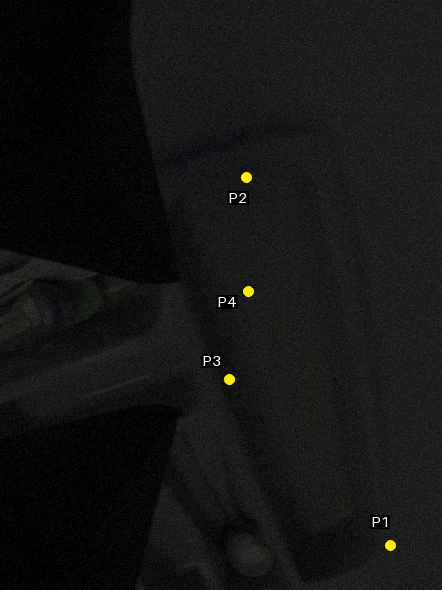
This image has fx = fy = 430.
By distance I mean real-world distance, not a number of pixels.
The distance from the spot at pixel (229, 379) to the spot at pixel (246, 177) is 12.4 cm.
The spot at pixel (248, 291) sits 23.9 cm from the camera.
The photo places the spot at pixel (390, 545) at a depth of 40.8 cm.
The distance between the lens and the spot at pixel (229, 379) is 26.2 cm.
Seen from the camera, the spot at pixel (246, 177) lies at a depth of 21.0 cm.
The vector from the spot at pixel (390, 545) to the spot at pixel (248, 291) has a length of 38.4 cm.
